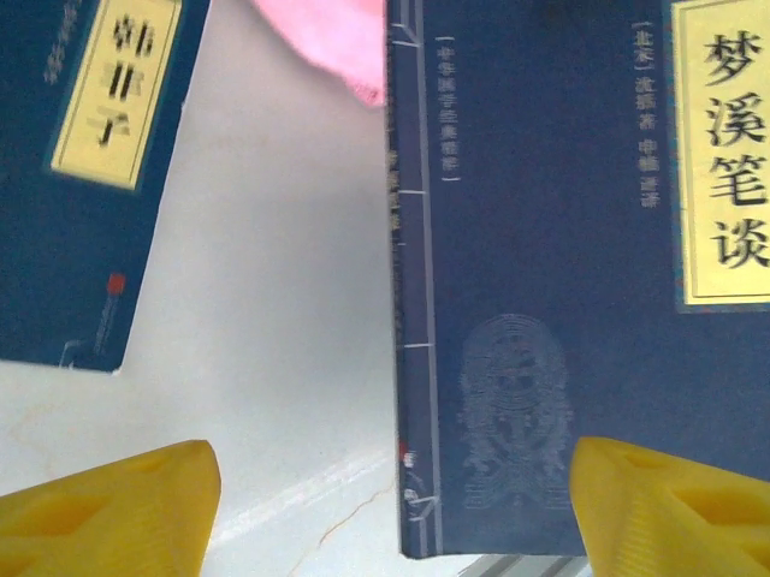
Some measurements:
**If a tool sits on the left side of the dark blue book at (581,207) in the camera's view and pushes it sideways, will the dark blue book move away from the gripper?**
yes

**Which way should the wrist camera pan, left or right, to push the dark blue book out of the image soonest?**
left

